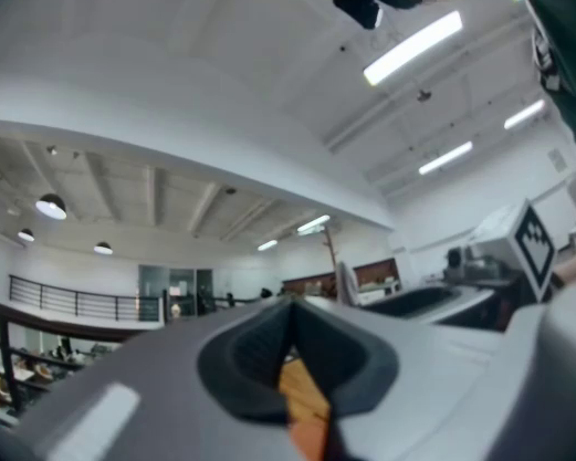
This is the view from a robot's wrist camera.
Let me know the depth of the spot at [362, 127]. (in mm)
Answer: I'd estimate 2539 millimeters.
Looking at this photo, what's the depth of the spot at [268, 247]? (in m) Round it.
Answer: I'd estimate 7.59 meters.
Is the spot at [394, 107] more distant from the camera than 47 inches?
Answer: yes
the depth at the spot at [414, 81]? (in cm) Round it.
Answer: Maybe 160 centimeters.
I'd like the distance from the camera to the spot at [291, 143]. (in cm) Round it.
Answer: Its depth is about 215 centimeters.
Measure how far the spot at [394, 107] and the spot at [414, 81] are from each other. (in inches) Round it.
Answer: Close to 22 inches.
